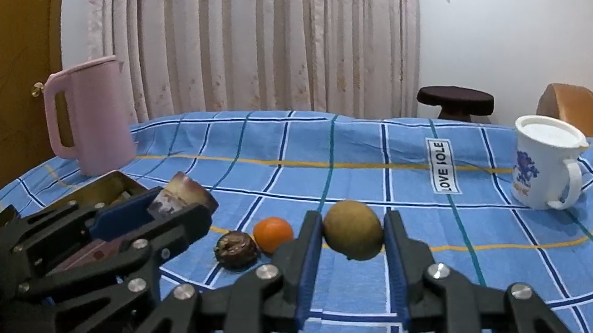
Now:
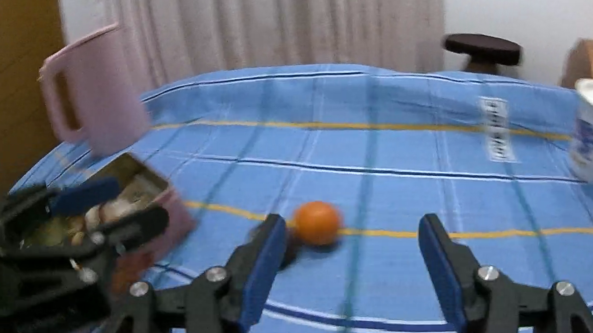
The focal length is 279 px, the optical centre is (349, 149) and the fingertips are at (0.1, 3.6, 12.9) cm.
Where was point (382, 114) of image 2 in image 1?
[338, 154]
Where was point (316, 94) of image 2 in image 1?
[282, 137]
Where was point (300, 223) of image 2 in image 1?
[259, 233]
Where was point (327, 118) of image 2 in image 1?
[290, 157]
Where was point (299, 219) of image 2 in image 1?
[258, 230]
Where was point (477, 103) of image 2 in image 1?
[424, 144]
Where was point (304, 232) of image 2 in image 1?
[262, 240]
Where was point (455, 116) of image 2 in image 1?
[404, 156]
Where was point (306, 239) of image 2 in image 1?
[264, 247]
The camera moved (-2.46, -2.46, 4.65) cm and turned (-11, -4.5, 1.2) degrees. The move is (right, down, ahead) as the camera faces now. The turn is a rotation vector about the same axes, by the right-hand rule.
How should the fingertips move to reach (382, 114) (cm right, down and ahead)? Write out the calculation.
Match in image 1: (338, 154)
Lens distortion: small
Without the rotation = (338, 154) rotated by (11, 4.5, -1.2) degrees = (360, 100)
Shift in x = 360 - 382 = -22 px
Pixels from centre = 360 - 349 = 11 px
Depth = (focal length * move right - pixels from centre * move ahead) / shift = (279 * (-2.46) - 11 * 4.65) / (-22) = (-686.34 - 51.15) / (-22) = -737.49 / (-22) = 33.5 cm
Right of the camera = (x - centre x) * depth / focal length = (382 - 349) * 33.5 / 279 = 4.0 cm
Down from the camera = (y - centre y) * depth / focal length = (114 - 149) * 33.5 / 279 = -4.2 cm
From the fingertips = (right, down, depth) - fingertips = (4.0, -4.2, 33.5) - (0.1, 3.6, 12.9) = (3.9, -7.8, 20.6) cm
Between the fingers? no
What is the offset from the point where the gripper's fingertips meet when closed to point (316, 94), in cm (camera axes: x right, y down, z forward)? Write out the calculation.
Match in image 1: (282, 137)
Lens distortion: too large to triangulate
Estimated depth ≈ 36.8 cm
Right of the camera ≈ -4.4 cm
Down from the camera ≈ -7.4 cm
From the fingertips = (right, down, depth) - fingertips = (-4.4, -7.4, 36.8) - (0.1, 3.6, 12.9) = (-4.5, -11.0, 23.9) cm
Between the fingers? no
